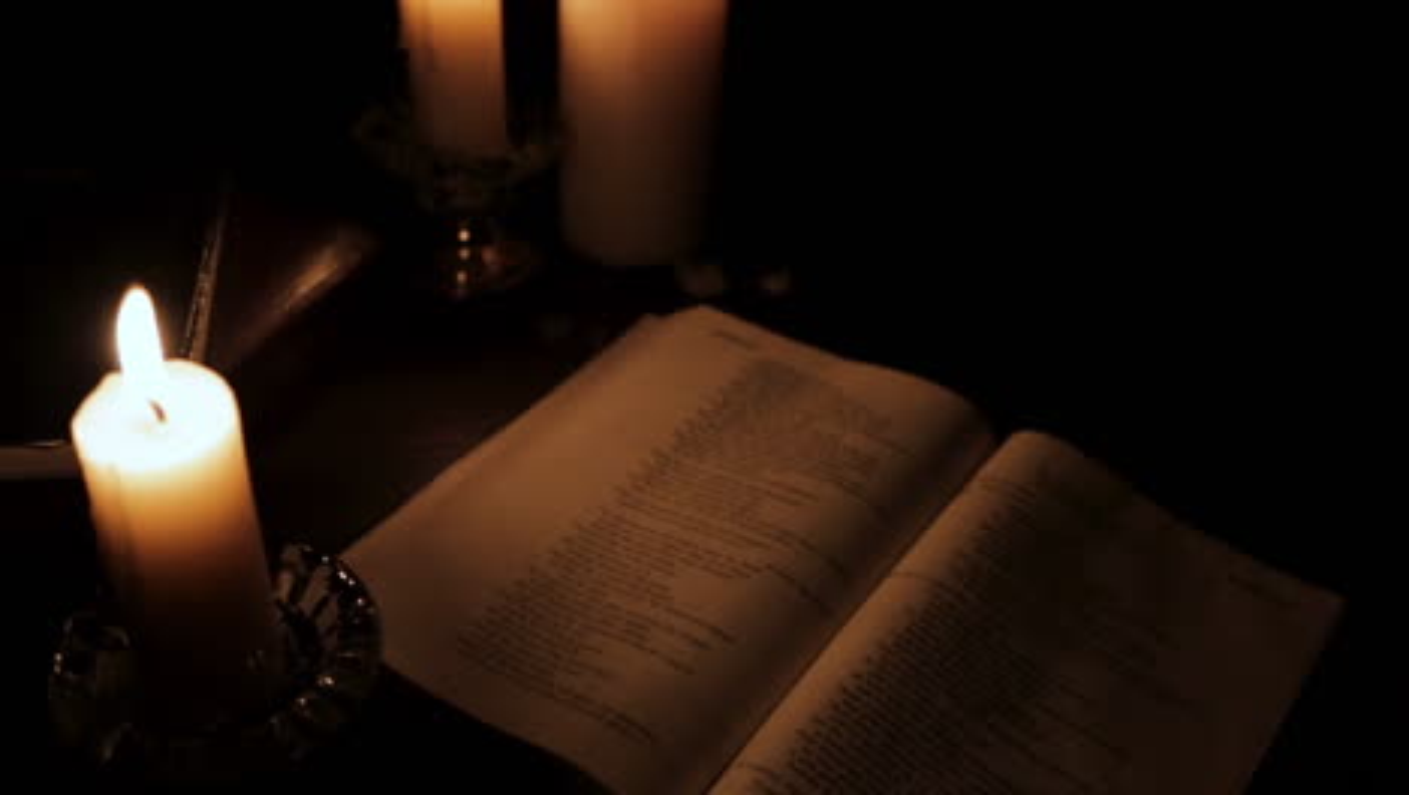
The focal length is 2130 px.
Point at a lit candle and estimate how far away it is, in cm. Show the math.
Position in the image: (179, 522)
Edges: (127, 293), (218, 715)
Apparent size = √((218 - 127)² + (715 - 293)²) = 432 px
Physical size ≈ 11.5 cm
Distance from the camera = focal length · physical size / apparent size = 2130 · 11.5 / 432 = 56.7 cm
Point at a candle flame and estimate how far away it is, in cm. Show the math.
Position in the image: (139, 347)
Edges: (133, 287), (158, 417)
Apparent size = √((158 - 133)² + (417 - 287)²) = 132 px
Physical size ≈ 3.4 cm
Distance from the camera = focal length · physical size / apparent size = 2130 · 3.4 / 132 = 54.9 cm
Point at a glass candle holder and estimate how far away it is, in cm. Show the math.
Position in the image: (224, 742)
Edges: (55, 736), (380, 639)
Apparent size = √((380 - 55)² + (736 - 639)²) = 339 px
Physical size ≈ 9.8 cm
Distance from the camera = focal length · physical size / apparent size = 2130 · 9.8 / 339 = 61.6 cm
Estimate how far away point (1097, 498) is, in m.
0.76
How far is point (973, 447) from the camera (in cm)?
77.9
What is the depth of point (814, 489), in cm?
74.8
